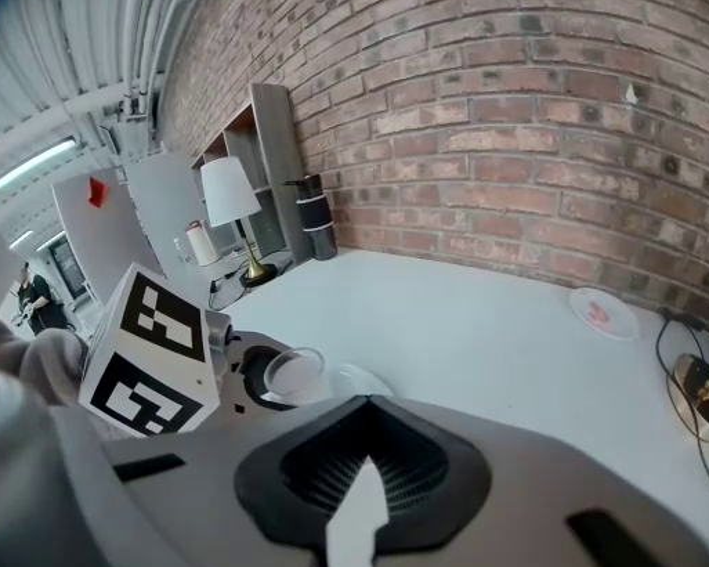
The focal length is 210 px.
<question>What is the distance between the camera and the point at column 348, row 245?
Options: 5.0 inches | 8.9 inches | 28.0 inches | 15.8 inches</question>
<answer>28.0 inches</answer>
<question>Does the point at column 206, row 275 lie farther from the camera than the point at column 335, row 154?
Options: Yes | No</question>
<answer>Yes</answer>
<question>If I drew a straight line from the point at column 348, row 245 to the point at column 253, row 397, how long would it be?
Options: 11.3 inches | 24.2 inches | 51.4 inches</question>
<answer>24.2 inches</answer>
<question>What is the direct line distance between the point at column 206, row 275 and the point at column 335, row 154?
Options: 28.7 inches | 15.3 inches</question>
<answer>28.7 inches</answer>
